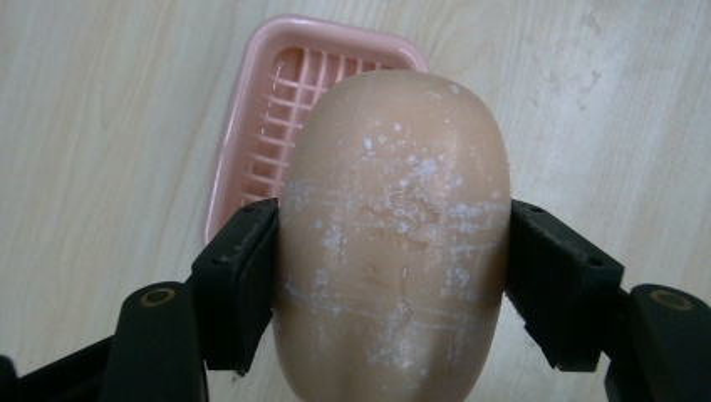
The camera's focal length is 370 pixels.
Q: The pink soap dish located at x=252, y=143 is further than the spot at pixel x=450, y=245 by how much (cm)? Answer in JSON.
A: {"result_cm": 9.8}
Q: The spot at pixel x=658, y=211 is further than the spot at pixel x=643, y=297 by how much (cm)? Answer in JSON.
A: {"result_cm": 11.8}
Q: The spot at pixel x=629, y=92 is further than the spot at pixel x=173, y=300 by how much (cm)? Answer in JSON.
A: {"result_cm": 11.9}
